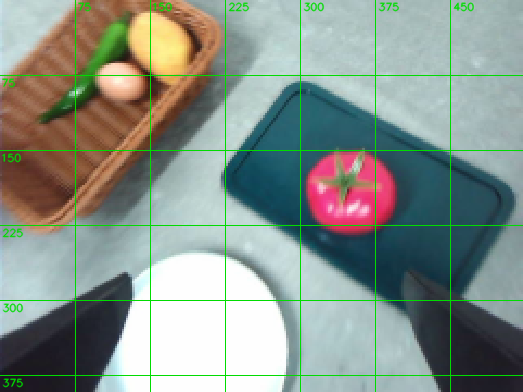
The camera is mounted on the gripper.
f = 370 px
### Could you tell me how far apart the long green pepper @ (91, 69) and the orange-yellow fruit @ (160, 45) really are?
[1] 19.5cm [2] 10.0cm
[2]

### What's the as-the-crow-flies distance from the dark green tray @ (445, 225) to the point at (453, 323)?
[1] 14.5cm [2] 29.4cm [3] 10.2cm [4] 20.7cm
[2]

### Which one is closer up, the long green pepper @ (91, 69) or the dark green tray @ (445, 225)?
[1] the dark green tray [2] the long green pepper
[1]

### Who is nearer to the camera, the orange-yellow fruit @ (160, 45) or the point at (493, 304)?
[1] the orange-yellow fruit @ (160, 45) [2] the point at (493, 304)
[2]

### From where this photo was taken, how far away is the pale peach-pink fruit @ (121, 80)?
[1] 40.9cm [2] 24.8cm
[1]

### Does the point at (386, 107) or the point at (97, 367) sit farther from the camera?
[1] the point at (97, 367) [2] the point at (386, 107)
[2]

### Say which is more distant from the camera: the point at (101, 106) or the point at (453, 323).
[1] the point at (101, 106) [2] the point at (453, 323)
[1]

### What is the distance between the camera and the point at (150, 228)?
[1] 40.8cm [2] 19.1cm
[1]

